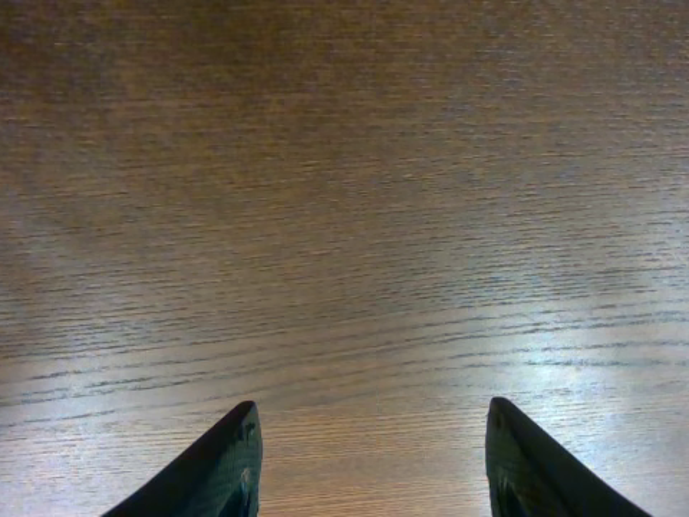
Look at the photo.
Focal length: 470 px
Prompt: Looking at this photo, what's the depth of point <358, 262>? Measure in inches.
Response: I'd say 6.2 inches.

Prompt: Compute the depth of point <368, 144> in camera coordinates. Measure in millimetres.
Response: I'd say 139 millimetres.

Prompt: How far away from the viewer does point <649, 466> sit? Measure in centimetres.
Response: It's 21.2 centimetres away.

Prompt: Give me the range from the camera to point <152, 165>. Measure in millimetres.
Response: Close to 141 millimetres.

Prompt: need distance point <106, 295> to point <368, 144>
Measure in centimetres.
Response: ~10.0 centimetres

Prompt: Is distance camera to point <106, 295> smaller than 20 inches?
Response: Yes

